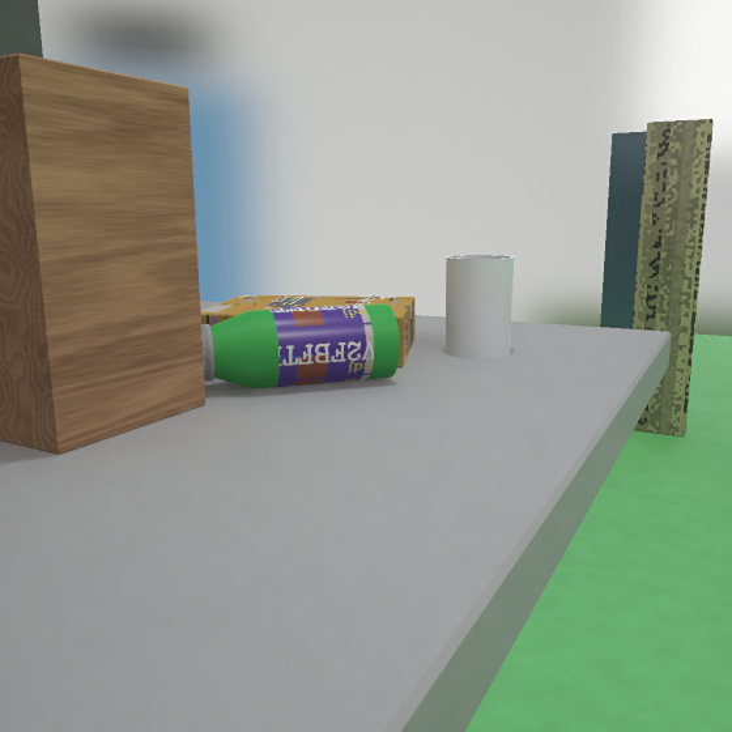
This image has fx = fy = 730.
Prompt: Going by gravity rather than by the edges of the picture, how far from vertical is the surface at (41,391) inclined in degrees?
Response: ~0°

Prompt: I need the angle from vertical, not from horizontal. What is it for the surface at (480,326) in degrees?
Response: ~1°

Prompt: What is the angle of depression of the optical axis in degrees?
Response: ~12°

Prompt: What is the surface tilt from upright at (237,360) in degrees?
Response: ~5°

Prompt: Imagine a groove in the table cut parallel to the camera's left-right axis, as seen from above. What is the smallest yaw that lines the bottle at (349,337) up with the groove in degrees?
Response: ~18°

